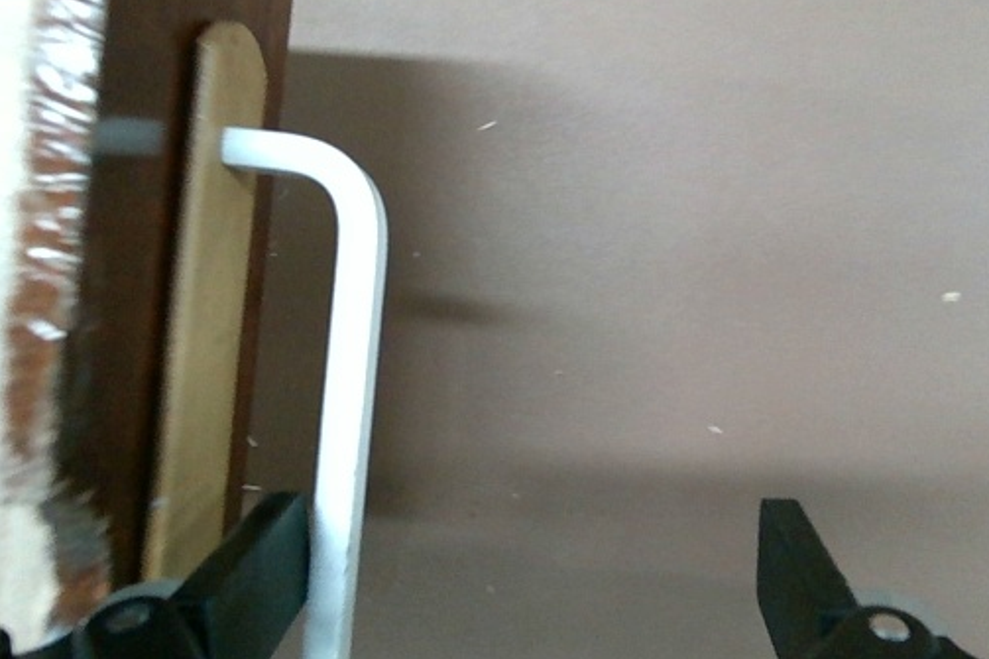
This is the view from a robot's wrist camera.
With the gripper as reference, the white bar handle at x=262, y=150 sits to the left.
